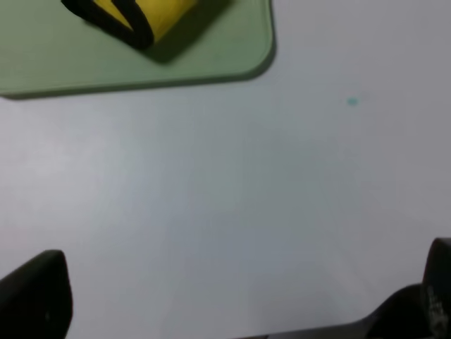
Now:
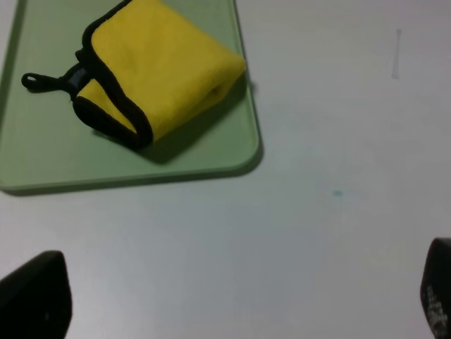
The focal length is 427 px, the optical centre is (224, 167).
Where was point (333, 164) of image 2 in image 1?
[352, 67]
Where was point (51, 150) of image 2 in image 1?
[41, 45]
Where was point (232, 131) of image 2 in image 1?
[242, 22]
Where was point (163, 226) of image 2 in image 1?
[171, 136]
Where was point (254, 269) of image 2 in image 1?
[261, 182]
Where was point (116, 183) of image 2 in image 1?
[117, 87]
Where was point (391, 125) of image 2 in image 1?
[422, 16]
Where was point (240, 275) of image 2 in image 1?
[248, 187]
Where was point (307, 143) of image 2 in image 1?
[326, 39]
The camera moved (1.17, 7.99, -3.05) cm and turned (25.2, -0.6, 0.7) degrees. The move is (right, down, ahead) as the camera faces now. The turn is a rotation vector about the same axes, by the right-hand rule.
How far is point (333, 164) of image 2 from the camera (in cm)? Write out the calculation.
Match in image 1: (352, 67)
Lens distortion: small
Corrected for the turn = (352, 67) rotated by (-25.2, 0.6, -0.7) degrees = (356, 256)
Disparity in y = 256 - 164 = 92 px
Pixels from centre = 256 - 167 = 89 px
Depth = (focal length × move down - pixels from centre × move ahead) / disparity = (427 × 7.99 - 89 × (-3.05)) / 92 = (3411.73 - (-271.45)) / 92 = 3683.18 / 92 = 40.0 cm
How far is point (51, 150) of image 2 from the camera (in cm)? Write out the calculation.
Match in image 1: (41, 45)
Lens distortion: small
Corrected for the turn = (41, 45) rotated by (-25.2, 0.6, -0.7) degrees = (50, 239)
Disparity in y = 239 - 150 = 89 px
Pixels from centre = 239 - 167 = 72 px
Depth = (focal length × move down - pixels from centre × move ahead) / disparity = (427 × 7.99 - 72 × (-3.05)) / 89 = (3411.73 - (-219.6)) / 89 = 3631.33 / 89 = 40.8 cm
